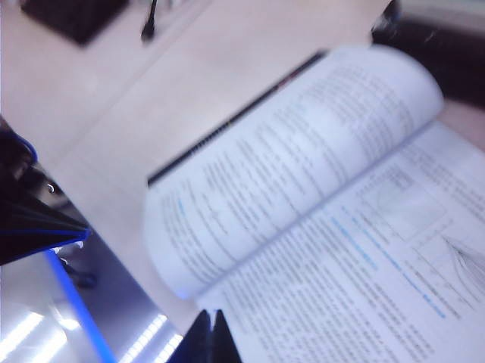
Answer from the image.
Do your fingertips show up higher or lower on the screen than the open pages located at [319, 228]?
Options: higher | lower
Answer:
lower
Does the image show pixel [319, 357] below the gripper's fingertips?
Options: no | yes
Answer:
yes
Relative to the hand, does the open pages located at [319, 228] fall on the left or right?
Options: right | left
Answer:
right
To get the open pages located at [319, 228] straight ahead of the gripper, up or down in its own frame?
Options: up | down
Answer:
down
